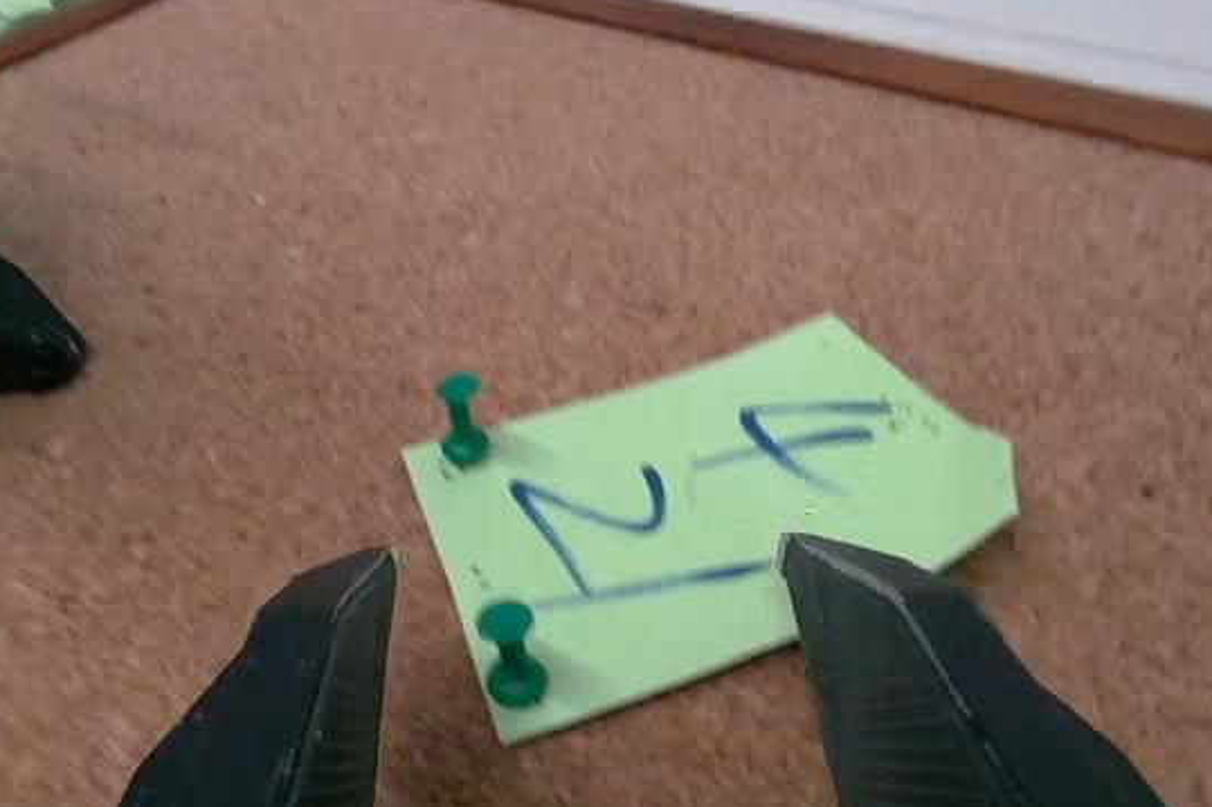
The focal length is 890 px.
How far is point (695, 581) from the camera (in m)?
0.12
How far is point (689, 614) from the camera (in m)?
0.12
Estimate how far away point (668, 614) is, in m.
0.12
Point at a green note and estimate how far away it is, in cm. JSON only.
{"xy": [630, 513], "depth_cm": 12.7}
